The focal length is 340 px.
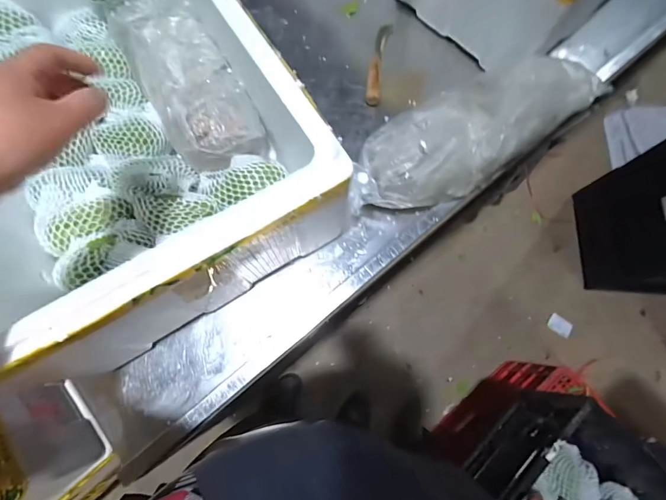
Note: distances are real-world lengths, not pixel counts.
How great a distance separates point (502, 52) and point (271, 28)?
0.385 meters

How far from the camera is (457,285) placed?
1231mm

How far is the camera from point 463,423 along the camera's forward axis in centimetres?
111.9

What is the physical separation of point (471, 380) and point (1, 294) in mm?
1241

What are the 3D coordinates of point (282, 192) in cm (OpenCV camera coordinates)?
(-4.7, -5.4, 32.2)

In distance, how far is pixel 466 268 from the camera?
4.011 feet

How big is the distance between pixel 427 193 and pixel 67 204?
1.563ft

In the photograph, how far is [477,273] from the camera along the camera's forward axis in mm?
1221

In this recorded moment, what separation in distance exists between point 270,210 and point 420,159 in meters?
0.227

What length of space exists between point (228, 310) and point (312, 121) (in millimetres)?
288

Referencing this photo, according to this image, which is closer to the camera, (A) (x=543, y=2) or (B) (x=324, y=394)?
(A) (x=543, y=2)

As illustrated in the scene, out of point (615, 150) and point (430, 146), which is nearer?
point (430, 146)

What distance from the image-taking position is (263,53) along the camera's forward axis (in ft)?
1.178

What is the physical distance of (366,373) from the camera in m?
1.186

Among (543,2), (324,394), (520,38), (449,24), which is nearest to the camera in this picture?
(543,2)

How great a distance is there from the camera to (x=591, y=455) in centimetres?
75.5

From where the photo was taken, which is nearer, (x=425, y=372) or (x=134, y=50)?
(x=134, y=50)

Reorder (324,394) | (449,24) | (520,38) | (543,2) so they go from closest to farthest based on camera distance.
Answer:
(543,2), (520,38), (449,24), (324,394)

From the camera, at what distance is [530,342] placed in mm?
1258

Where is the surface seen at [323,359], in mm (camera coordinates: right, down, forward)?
(-32, 370, 1163)

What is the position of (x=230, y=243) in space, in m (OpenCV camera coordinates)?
(-0.093, -0.006, 0.312)

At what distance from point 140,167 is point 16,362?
26.5cm

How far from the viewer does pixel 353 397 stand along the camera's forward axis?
1.158 meters
